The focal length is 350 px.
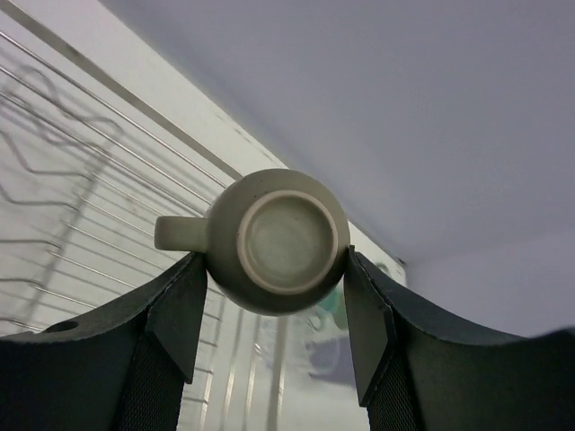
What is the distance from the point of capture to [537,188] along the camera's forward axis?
0.728 meters

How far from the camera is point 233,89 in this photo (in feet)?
1.868

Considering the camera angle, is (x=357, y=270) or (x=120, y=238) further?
(x=120, y=238)

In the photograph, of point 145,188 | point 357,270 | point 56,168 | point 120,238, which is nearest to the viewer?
point 357,270

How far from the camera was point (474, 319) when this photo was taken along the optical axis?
0.896m

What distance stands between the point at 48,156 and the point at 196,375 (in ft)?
0.919

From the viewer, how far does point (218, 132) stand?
0.550 meters

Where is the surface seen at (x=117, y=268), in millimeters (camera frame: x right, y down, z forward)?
(-184, 53, 363)

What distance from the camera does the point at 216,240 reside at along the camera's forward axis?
0.423 feet

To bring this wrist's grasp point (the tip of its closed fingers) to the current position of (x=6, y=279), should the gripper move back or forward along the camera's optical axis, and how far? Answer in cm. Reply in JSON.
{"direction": "forward", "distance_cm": 14.1}

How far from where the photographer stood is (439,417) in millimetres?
62

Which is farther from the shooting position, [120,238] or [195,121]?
[195,121]

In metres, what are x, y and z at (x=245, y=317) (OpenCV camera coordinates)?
(-0.066, 0.137, 0.484)

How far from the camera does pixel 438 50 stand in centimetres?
48.9

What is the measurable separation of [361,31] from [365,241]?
50.6 cm

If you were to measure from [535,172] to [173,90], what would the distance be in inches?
26.93

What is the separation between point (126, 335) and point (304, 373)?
519mm

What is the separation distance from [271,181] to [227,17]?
43.1 centimetres

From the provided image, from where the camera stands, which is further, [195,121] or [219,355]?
[195,121]

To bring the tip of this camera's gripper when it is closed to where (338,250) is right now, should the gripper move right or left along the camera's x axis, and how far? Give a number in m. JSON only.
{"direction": "right", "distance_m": 0.026}

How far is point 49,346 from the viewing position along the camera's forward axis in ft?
0.173

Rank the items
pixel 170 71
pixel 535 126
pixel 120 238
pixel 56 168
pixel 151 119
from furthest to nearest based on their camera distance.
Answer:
pixel 535 126 > pixel 170 71 > pixel 151 119 > pixel 120 238 > pixel 56 168

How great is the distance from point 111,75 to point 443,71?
0.456 metres

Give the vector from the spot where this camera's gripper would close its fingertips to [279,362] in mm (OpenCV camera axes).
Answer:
(-11, 185, 361)

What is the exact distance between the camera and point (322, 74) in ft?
1.754

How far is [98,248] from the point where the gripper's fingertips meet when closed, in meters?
0.281

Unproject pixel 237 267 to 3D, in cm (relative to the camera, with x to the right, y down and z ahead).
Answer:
(-2.0, 1.8, 12.8)
